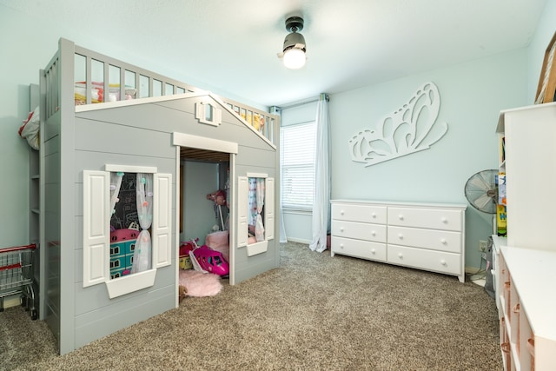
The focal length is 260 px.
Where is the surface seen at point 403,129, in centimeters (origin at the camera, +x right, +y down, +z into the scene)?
(171, -77, 354)

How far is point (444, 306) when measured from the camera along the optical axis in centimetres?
222

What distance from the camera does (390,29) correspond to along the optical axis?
2461 mm

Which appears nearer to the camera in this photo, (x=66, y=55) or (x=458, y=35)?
(x=66, y=55)

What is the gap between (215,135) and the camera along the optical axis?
2.51 metres

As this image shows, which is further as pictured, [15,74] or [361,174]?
[361,174]

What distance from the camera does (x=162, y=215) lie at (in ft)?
6.82

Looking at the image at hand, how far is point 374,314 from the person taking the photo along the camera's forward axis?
6.86 feet

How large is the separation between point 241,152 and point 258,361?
1901 mm

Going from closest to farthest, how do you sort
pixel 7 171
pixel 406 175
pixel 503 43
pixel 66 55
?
1. pixel 66 55
2. pixel 7 171
3. pixel 503 43
4. pixel 406 175

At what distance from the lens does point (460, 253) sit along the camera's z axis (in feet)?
9.14

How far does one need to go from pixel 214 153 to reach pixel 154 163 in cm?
89

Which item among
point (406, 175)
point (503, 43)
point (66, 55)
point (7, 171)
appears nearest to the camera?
point (66, 55)

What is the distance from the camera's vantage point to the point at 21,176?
2.26 metres

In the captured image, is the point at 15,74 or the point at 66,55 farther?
the point at 15,74

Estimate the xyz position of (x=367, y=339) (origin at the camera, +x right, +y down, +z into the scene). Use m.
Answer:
(0.60, 1.04, 1.75)

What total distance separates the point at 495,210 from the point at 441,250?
68cm

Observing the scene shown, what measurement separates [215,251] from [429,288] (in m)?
2.30

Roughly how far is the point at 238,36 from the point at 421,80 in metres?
2.42

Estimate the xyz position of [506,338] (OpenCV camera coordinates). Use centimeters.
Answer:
(127, 85, 145)

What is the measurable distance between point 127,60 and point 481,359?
4068mm

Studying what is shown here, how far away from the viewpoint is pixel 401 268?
10.5ft

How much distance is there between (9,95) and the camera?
7.16 ft
